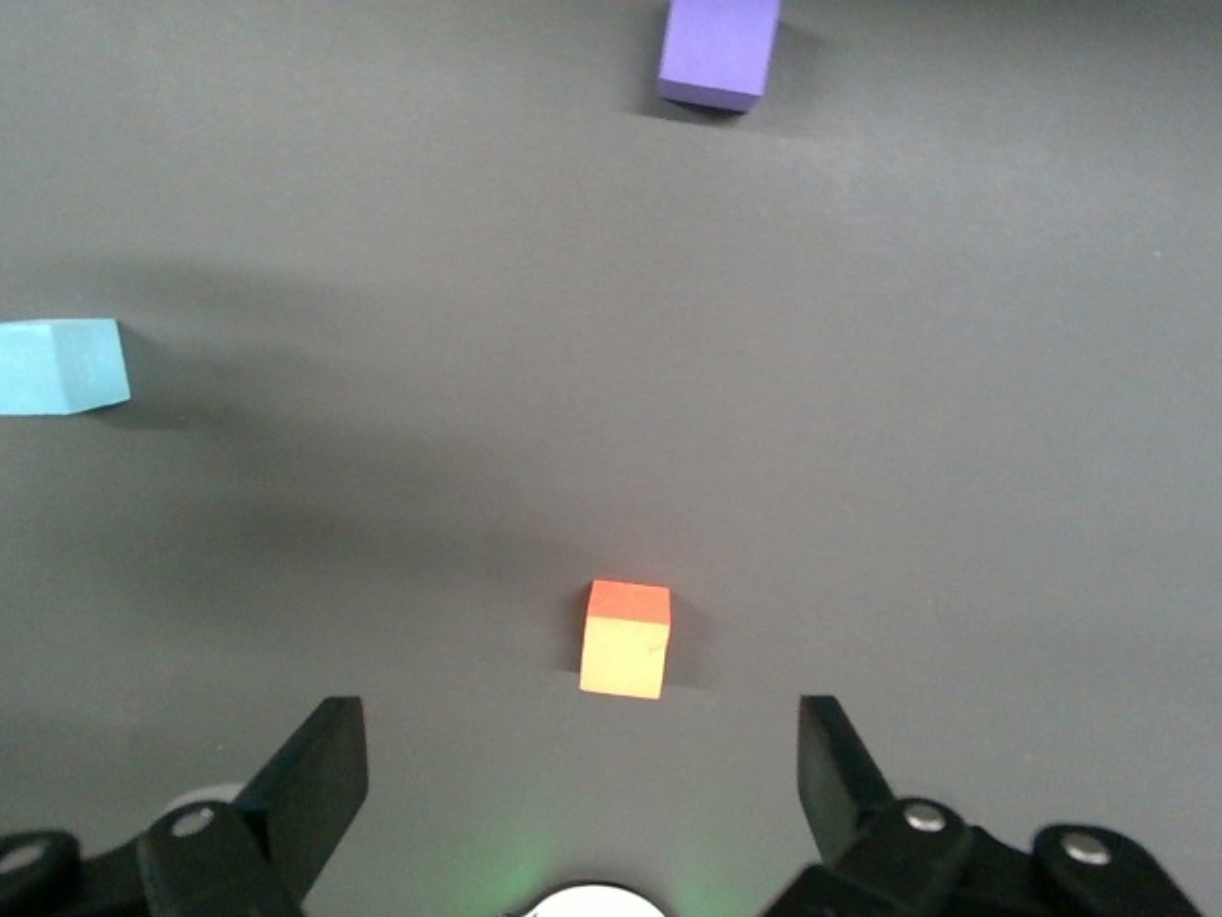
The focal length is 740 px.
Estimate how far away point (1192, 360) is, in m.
0.519
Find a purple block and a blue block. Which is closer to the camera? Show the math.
Purple block: pixel (720, 54), depth: about 43.3 cm
Blue block: pixel (62, 363), depth: about 49.2 cm
Comparison: 43.3 < 49.2
Closer to the camera: purple block
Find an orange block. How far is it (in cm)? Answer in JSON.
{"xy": [629, 640], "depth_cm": 53.5}
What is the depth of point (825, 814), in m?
0.129
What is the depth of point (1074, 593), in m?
0.569
